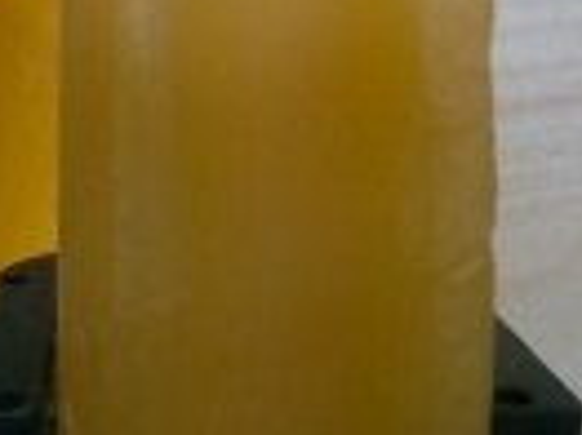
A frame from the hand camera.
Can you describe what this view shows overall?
A broad, cloudy amber-yellow object with a smooth, slightly scuffed surface fills most of the view. Dark parts show on both sides near the bottom, with a bright yellow-orange area at the upper left. On the right is a pale surface with faint streaks that look like wood grain.
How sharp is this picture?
Blurry and low in detail
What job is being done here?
It isn't clear from this close-up, which mostly shows a yellowish object in front of the camera.
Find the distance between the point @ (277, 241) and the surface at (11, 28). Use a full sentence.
The estimated distance from the surface at (11, 28) to the point @ (277, 241) is 105 mm.
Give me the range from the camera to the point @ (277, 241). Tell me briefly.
The point @ (277, 241) sits 65 mm from the camera.
